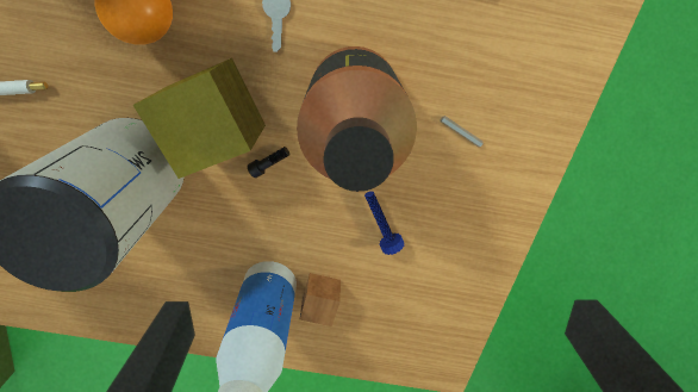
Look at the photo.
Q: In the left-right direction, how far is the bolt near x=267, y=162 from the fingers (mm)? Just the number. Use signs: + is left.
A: +62
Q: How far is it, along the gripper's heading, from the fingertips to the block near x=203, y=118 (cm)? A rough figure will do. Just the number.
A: 17
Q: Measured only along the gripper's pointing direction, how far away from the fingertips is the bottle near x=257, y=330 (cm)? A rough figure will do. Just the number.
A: 14
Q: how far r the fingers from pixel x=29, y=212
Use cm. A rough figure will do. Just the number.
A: 20
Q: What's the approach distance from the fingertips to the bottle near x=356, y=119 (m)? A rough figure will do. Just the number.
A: 0.10
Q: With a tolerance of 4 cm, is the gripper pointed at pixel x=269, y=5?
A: nope
